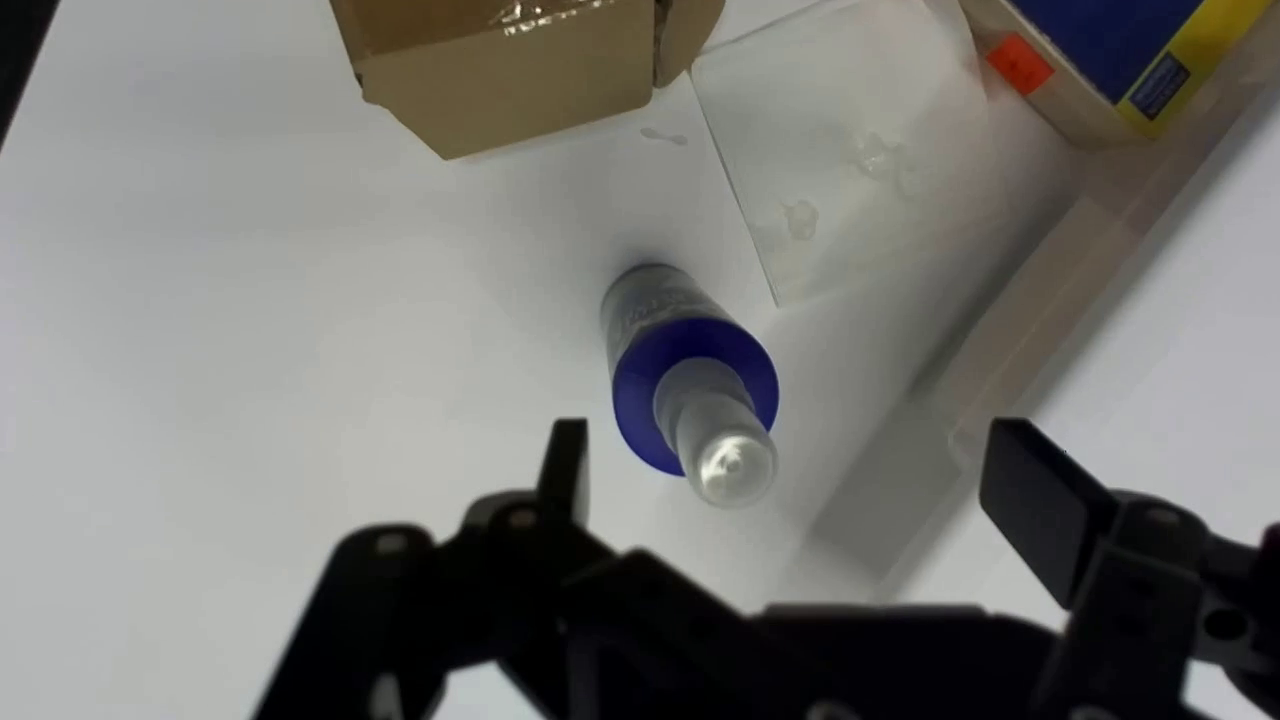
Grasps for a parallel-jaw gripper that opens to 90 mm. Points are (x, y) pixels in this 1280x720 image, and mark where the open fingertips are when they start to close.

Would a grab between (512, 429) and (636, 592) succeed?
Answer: No

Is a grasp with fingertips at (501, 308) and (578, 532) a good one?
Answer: No

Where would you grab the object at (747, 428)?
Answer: [[585, 446], [820, 373]]

